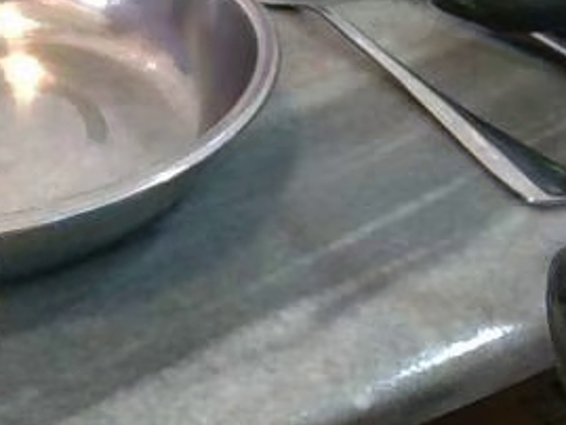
- Can you tell how far pixel (x=333, y=297) is from the camera? In centimeters, please. Roughly is fine. Leave out the unit.
= 18
- Would you say pixel (x=207, y=34) lies more than 40 cm from where the camera is?
= nope
- Which is nearer in depth, pixel (x=108, y=377) or pixel (x=409, y=287)?
= pixel (x=108, y=377)
- Taking 10 cm as the threshold, is pixel (x=434, y=26) beyond it from the camera?
= yep
- What's the camera's distance to pixel (x=463, y=413)? In centimeters, please. Roughly is fine. Leave out the unit.
= 18
